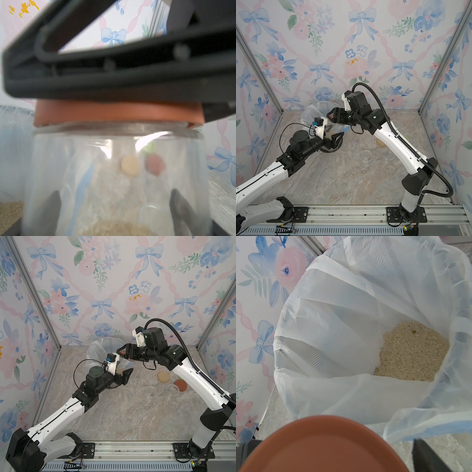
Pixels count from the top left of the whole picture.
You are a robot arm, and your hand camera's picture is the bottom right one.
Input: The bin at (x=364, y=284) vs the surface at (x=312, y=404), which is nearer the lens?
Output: the surface at (x=312, y=404)
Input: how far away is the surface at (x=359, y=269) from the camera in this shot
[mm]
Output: Estimated at 291 millimetres.
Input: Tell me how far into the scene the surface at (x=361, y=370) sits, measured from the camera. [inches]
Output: The surface at (x=361, y=370) sits about 16.1 inches away.
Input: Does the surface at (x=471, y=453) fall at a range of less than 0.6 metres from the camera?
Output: yes
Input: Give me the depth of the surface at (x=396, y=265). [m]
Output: 0.276 metres from the camera.
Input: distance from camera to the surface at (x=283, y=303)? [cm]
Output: Its depth is about 68.6 centimetres.
